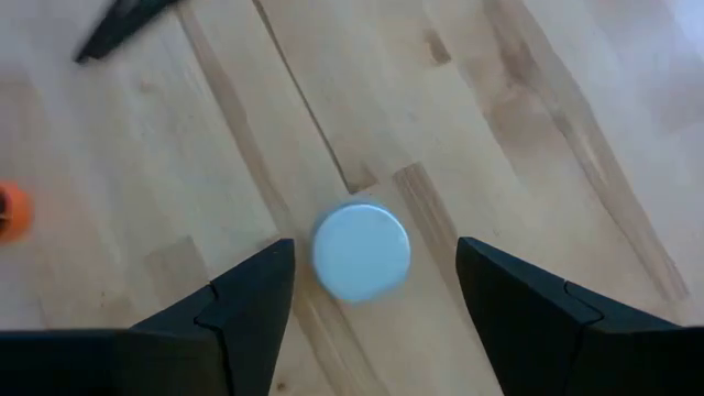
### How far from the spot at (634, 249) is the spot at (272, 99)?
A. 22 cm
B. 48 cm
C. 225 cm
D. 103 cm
A

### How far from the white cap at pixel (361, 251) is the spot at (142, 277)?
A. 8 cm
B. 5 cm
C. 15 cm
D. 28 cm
C

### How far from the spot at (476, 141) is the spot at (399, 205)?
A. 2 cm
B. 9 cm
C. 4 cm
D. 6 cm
D

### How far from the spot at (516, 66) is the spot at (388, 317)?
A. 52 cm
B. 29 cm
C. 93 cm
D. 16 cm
D

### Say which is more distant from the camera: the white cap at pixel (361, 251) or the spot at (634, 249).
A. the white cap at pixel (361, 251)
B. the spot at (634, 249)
B

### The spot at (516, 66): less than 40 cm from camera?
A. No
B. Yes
B

